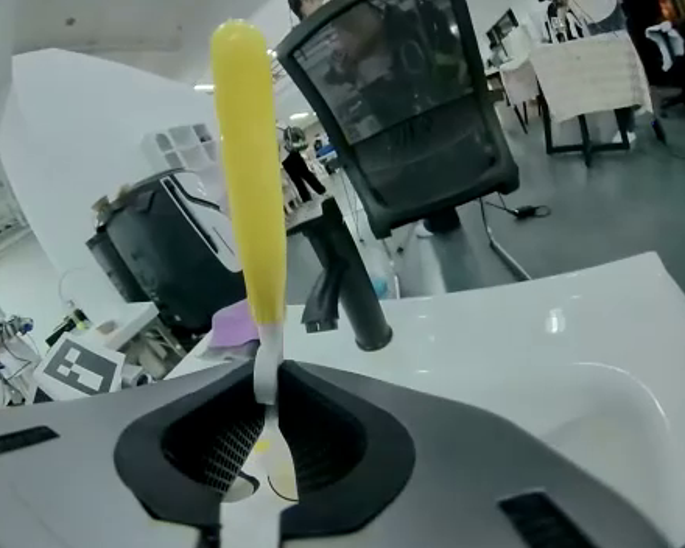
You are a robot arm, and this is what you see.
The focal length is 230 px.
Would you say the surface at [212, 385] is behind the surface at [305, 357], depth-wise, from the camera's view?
No.
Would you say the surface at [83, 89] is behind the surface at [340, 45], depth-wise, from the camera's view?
Yes.
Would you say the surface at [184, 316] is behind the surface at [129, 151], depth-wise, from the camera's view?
No.
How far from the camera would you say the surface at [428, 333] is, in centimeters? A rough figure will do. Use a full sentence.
The surface at [428, 333] appears at a camera distance of 26 centimeters.
